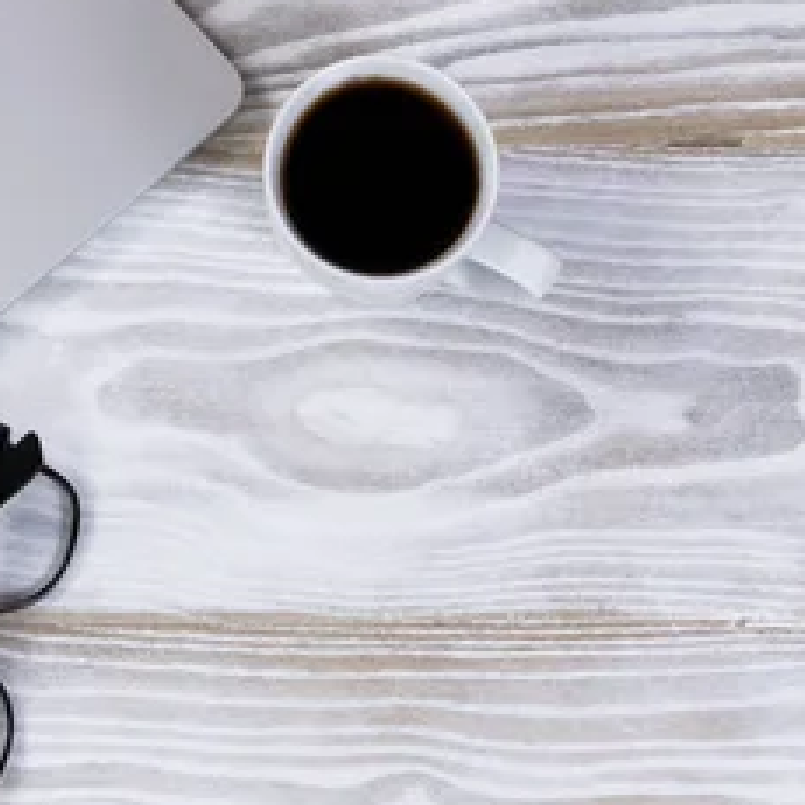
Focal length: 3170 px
Prompt: What depth would a depth sensor at the camera report for the spot at pixel <29, 537> (centimetres)?
Response: 112.7 centimetres

Prompt: What depth would a depth sensor at the camera report for the white coffee cup (centimetres)?
Response: 106.1 centimetres

Prompt: What depth would a depth sensor at the camera report for the spot at pixel <169, 82> (centimetres)?
Response: 111.1 centimetres

Prompt: What depth would a depth sensor at the camera report for the spot at pixel <306, 736> (centimetres)?
Response: 113.3 centimetres

Prompt: What depth would a depth sensor at the camera report for the spot at pixel <397, 477> (centimetres)?
Response: 113.6 centimetres

Prompt: Let me check the distance from the white coffee cup located at <474, 243> to the spot at pixel <306, 736>. I need it in centimetres.
Response: 19.2 centimetres

Prompt: I want to know how far the spot at pixel <397, 477> is from the spot at pixel <29, 537>. I need it in centimetres.
Response: 13.2 centimetres

